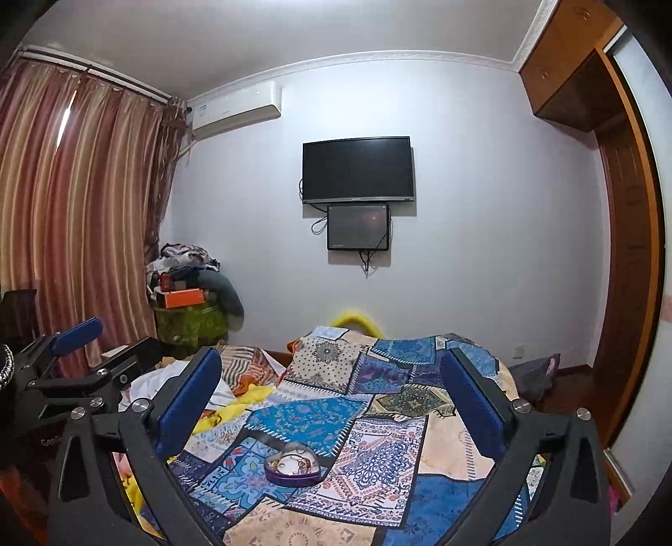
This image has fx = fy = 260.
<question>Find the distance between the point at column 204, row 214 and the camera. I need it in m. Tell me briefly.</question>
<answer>Somewhere near 1.99m.</answer>
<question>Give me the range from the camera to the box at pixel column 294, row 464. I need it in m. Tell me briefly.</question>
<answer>The box at pixel column 294, row 464 sits about 0.38m away.</answer>
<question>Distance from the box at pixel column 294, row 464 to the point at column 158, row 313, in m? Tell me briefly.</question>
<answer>Best guess: 1.72m.</answer>
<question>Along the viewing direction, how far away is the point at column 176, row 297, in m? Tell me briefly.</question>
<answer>I'd say 1.51m.</answer>
